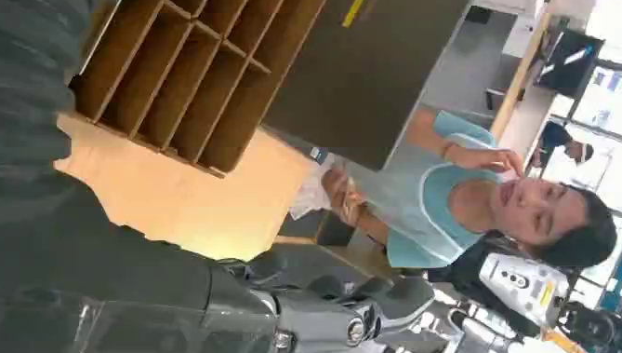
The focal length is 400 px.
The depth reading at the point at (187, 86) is 0.323 metres.
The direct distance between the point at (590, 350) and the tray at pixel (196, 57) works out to 2.065 metres.
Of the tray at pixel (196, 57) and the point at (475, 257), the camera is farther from the point at (475, 257).
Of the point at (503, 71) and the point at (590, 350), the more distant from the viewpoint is the point at (503, 71).
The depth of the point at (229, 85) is 0.334 metres.
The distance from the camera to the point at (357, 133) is 0.389 metres.
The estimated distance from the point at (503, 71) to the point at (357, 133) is 2.774 metres.
